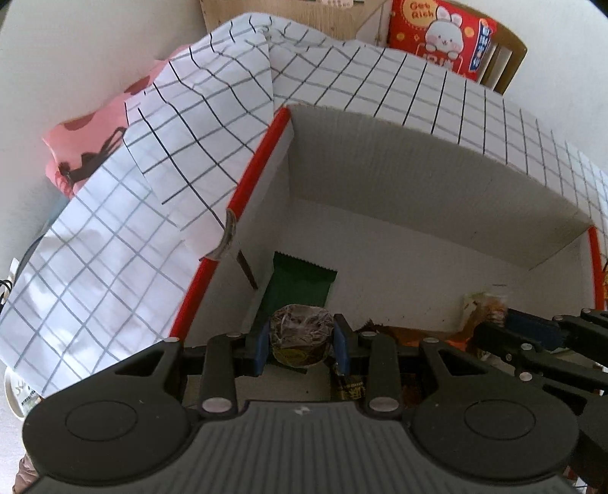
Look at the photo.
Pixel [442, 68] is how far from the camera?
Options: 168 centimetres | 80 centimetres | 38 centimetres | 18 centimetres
38 centimetres
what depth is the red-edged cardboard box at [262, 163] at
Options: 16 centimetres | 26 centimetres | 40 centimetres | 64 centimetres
16 centimetres
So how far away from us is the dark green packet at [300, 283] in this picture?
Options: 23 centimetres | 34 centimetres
23 centimetres
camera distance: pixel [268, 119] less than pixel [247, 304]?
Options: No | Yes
No
